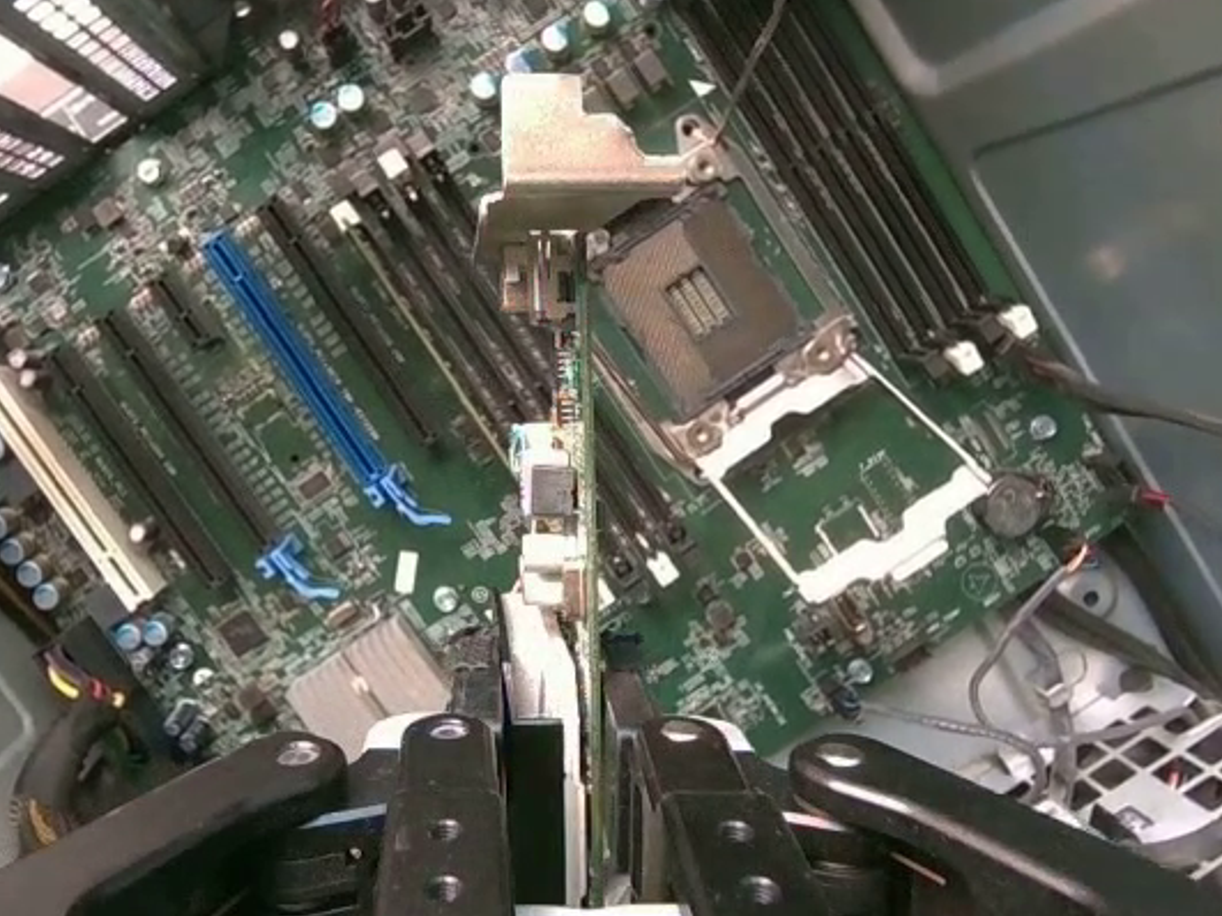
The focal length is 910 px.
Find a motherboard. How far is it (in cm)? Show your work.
Pixel: (233, 376)
Edge pixels: (123, 652), (901, 98)
Span in the image = √((901 − 123)² + (652 − 98)²) = 955 px
Actual span ≈ 30.6 cm
Depth = focal length × actual span / span in the image = 910 × 30.6 / 955 = 29.2 cm
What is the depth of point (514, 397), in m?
0.288
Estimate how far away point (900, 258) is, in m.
0.291
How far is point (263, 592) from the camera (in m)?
0.294
